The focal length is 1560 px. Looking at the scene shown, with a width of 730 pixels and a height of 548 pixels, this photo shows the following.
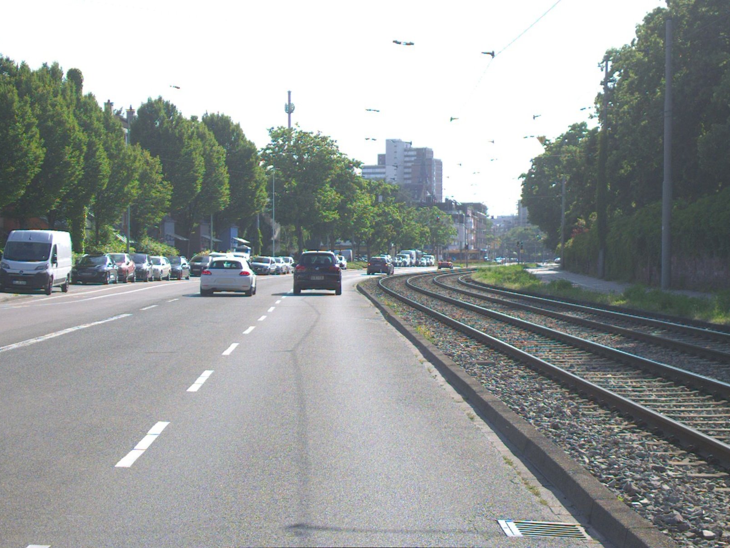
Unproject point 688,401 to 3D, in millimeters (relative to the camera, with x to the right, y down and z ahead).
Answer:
(3608, 1410, 17451)

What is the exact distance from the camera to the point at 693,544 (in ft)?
27.3

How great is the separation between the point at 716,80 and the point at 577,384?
149 ft

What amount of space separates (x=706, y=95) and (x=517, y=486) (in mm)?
54307

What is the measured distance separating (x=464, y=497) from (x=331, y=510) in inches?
45.9

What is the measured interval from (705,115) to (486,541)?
5744cm

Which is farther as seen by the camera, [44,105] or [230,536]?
[44,105]

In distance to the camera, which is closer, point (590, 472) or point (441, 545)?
point (441, 545)

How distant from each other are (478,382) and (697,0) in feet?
166

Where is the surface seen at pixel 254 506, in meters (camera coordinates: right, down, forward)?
(-0.67, 1.40, 9.51)

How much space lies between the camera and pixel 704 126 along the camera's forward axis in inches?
2501

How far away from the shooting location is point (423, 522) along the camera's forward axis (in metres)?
9.10

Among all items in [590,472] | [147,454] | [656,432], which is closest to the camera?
[590,472]

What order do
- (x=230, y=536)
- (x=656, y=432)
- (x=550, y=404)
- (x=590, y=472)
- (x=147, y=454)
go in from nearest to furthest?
(x=230, y=536) < (x=590, y=472) < (x=147, y=454) < (x=656, y=432) < (x=550, y=404)

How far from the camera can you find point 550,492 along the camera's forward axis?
410 inches

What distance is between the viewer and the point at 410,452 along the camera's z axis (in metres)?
12.3

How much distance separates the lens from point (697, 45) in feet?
210

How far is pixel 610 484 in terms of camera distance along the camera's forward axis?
10067 millimetres

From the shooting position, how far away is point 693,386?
1932 centimetres

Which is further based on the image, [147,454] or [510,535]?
[147,454]

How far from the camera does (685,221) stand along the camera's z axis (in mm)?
58753

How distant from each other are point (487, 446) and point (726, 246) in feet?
140

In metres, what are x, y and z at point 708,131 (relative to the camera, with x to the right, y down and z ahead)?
(13.91, -5.74, 63.43)
